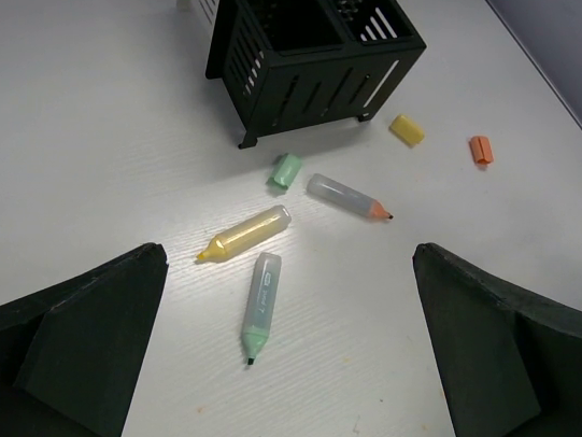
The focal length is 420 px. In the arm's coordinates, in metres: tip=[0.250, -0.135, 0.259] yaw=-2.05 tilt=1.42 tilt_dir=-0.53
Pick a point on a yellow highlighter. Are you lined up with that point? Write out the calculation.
Yellow highlighter: pixel (241, 237)
Going straight down, the gripper lands at: (205, 363)
Offset right in the image: about 0.020 m
Offset up in the image: about 0.114 m
Image right, in the arm's axes = (cos(yaw), sin(yaw)) = (cos(-2.05), sin(-2.05)) = (-0.461, -0.887)
Image up, in the arm's axes = (-sin(yaw), cos(yaw)) = (0.887, -0.461)
Move = offset right * image right + offset up * image up = 0.020 * (-0.461, -0.887) + 0.114 * (0.887, -0.461) = (0.092, -0.070) m
New position = tip + move = (0.250, -0.135) + (0.092, -0.070) = (0.342, -0.205) m
Distance to move = sqrt(0.092^2 + (-0.070)^2) = 0.116 m
Lined up (within 0.02 m)? 0.116 >= 0.02, so no
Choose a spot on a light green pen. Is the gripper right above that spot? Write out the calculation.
Light green pen: pixel (267, 268)
Going straight down, the gripper lands at: (205, 363)
Offset right in the image: about 0.047 m
Offset up in the image: about 0.086 m
Image right, in the arm's axes = (cos(yaw), sin(yaw)) = (cos(-2.05), sin(-2.05)) = (-0.461, -0.887)
Image up, in the arm's axes = (-sin(yaw), cos(yaw)) = (0.887, -0.461)
Move = offset right * image right + offset up * image up = 0.047 * (-0.461, -0.887) + 0.086 * (0.887, -0.461) = (0.055, -0.081) m
New position = tip + move = (0.250, -0.135) + (0.055, -0.081) = (0.305, -0.216) m
Distance to move = sqrt(0.055^2 + (-0.081)^2) = 0.098 m
Lined up (within 0.02 m)? 0.098 >= 0.02, so no
